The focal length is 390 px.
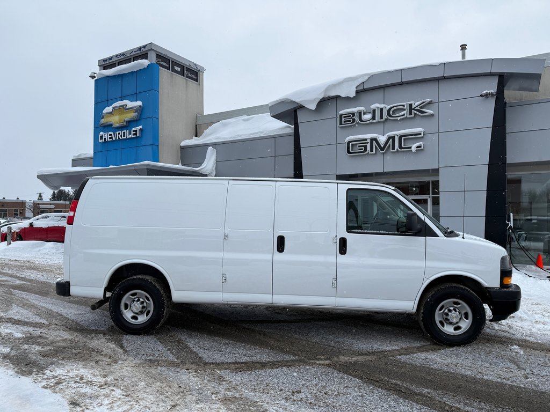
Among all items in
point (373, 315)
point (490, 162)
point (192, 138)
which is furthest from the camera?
point (192, 138)

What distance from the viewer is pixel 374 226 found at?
5.11m

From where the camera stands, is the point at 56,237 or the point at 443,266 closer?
the point at 443,266

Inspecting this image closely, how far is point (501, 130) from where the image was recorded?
36.5ft

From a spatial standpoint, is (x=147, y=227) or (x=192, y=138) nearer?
(x=147, y=227)

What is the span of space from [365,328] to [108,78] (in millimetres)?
20795

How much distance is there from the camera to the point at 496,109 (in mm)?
11211

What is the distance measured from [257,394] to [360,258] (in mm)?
2215

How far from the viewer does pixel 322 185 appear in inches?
207

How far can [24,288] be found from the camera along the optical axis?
8.35 meters

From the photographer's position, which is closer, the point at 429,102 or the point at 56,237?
the point at 429,102

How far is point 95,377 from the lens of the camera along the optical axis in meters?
3.79

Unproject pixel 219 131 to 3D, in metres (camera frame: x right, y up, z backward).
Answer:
(-2.78, 3.72, -19.38)

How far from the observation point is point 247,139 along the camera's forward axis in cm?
1661

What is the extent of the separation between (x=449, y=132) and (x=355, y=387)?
10.0 meters

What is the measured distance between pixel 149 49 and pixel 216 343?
752 inches

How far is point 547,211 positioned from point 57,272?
48.0 ft

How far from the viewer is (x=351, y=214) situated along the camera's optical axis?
5.14m

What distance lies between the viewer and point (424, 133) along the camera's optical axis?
12.1m

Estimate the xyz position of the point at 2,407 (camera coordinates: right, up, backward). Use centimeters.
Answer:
(-221, -164, -315)

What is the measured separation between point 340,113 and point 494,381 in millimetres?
10740

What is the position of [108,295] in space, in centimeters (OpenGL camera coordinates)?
(-294, -158, -684)

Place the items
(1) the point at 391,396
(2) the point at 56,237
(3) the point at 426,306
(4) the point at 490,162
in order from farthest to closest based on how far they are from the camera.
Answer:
(2) the point at 56,237 → (4) the point at 490,162 → (3) the point at 426,306 → (1) the point at 391,396
